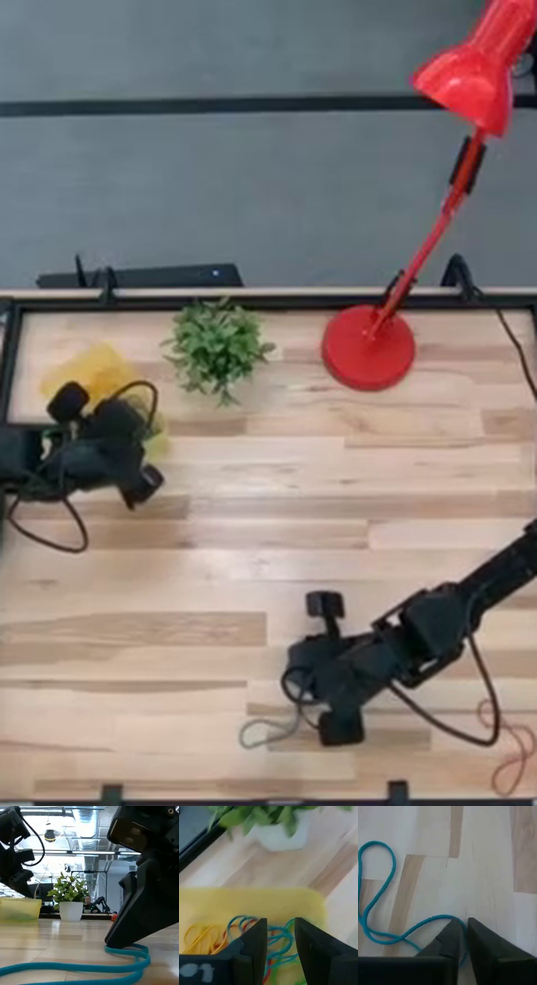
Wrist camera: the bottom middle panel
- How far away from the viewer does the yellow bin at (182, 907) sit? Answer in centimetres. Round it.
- About 21 centimetres.
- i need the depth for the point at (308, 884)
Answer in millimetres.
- 204 millimetres or so.
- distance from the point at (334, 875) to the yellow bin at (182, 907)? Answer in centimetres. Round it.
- 20 centimetres
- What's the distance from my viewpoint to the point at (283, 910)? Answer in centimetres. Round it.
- 19 centimetres from the camera.
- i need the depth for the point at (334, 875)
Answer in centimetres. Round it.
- Maybe 20 centimetres.
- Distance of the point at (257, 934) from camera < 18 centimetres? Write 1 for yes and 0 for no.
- 1
